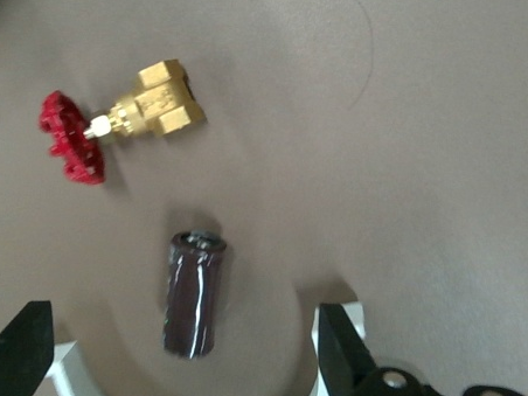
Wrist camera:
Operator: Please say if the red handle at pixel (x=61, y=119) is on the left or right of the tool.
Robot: left
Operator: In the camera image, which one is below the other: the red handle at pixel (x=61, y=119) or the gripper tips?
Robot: the gripper tips
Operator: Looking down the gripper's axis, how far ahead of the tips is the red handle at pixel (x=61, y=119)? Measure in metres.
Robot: approximately 0.061 metres
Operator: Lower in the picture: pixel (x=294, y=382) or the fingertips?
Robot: pixel (x=294, y=382)
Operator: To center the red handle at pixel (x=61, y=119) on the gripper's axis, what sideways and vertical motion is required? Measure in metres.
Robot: left by 0.064 metres, up by 0.075 metres
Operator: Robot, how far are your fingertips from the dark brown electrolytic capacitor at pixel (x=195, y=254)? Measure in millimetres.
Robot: approximately 71 millimetres
